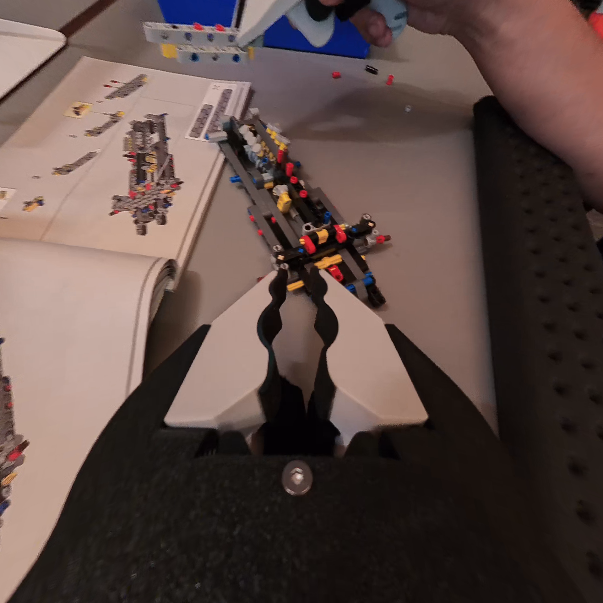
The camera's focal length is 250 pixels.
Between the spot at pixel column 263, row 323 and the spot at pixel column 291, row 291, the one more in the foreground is the spot at pixel column 263, row 323.
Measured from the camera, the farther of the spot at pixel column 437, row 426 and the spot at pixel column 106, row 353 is the spot at pixel column 106, row 353.
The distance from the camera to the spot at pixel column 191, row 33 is 0.181 meters.
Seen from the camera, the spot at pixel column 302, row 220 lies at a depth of 0.207 meters.
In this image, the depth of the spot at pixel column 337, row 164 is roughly 0.261 meters.
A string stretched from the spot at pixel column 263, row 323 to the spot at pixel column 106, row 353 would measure 0.113 meters.
